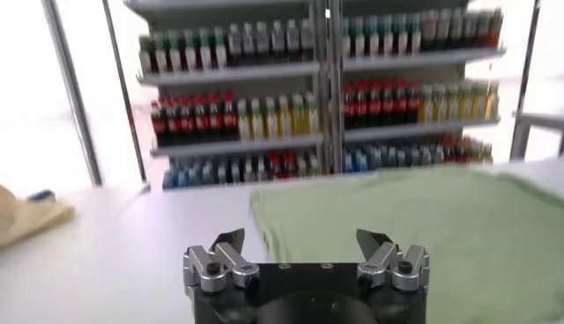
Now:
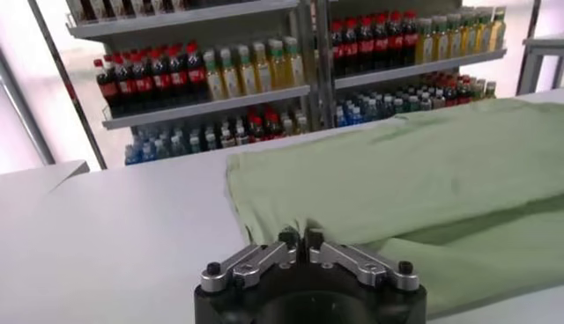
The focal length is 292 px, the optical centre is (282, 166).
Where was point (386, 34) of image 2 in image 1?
[392, 98]
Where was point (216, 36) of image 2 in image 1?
[249, 89]
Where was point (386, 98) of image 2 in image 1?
[390, 150]
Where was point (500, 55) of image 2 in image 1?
[495, 123]
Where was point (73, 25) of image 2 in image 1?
[141, 76]
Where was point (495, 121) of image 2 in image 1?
[441, 182]
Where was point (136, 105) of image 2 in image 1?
[178, 140]
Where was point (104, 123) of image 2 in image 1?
[151, 152]
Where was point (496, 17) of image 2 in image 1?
[491, 90]
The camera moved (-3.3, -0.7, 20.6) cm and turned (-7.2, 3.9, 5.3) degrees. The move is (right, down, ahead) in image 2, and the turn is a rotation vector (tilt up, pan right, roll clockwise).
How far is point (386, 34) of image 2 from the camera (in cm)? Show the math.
Same point in image 1: (392, 98)
Lens distortion: small
With the camera's turn undone = (392, 98) rotated by (7.2, -3.9, -5.3) degrees = (365, 51)
Parallax in x = 365 - 386 = -21 px
Pixels from centre = 365 - 282 = 83 px
Depth = (focal length * move right - pixels from centre * move ahead) / parallax = (292 * (-3.3) - 83 * 20.6) / (-21) = (-963.6 - 1709.8) / (-21) = -2673.4 / (-21) = 127.3 cm
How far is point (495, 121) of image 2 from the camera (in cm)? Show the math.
Same point in image 1: (441, 182)
Lens distortion: small
With the camera's turn undone = (441, 182) rotated by (7.2, -3.9, -5.3) degrees = (416, 132)
Parallax in x = 416 - 495 = -79 px
Pixels from centre = 416 - 282 = 134 px
Depth = (focal length * move right - pixels from centre * move ahead) / parallax = (292 * (-3.3) - 134 * 20.6) / (-79) = (-963.6 - 2760.4) / (-79) = -3724 / (-79) = 47.1 cm
